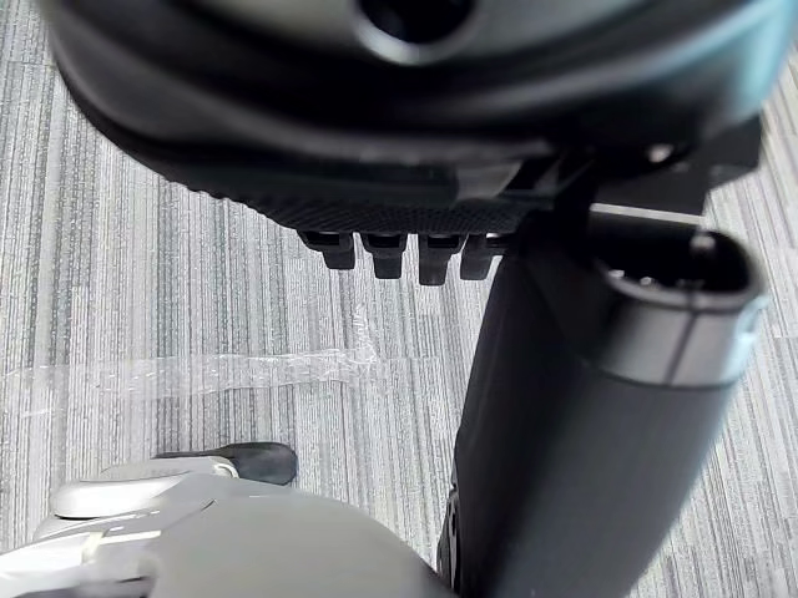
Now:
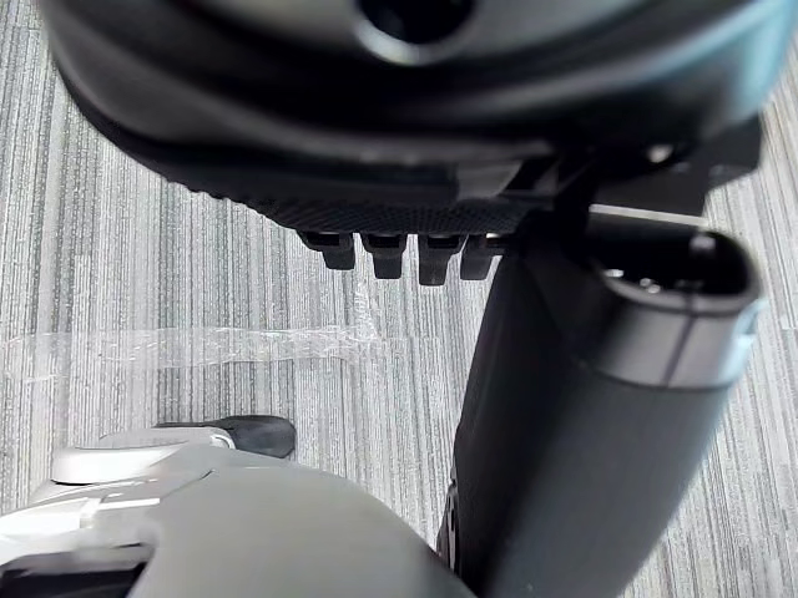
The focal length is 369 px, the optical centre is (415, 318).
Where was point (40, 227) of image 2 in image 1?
[37, 259]
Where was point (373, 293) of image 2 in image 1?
[371, 315]
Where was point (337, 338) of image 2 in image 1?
[336, 361]
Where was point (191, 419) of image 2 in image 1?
[191, 448]
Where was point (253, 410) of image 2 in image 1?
[254, 437]
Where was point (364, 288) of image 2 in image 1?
[363, 310]
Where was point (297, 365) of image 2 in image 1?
[297, 390]
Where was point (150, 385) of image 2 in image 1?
[149, 415]
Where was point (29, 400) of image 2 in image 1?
[26, 434]
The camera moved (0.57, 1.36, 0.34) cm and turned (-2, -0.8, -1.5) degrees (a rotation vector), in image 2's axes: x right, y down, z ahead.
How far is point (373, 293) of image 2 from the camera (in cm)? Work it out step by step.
Same point in image 1: (371, 315)
Lens distortion: small
Without the rotation = (371, 315) rotated by (2, 0.8, 1.5) degrees = (376, 301)
Shift in y = 301 - 293 = 8 px, too small to triangulate
Depth: about 61.0 cm
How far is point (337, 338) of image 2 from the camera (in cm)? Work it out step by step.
Same point in image 1: (336, 361)
Lens distortion: small
Without the rotation = (336, 361) rotated by (2, 0.8, 1.5) degrees = (341, 346)
Shift in y = 346 - 338 = 8 px, too small to triangulate
Depth: about 56.9 cm
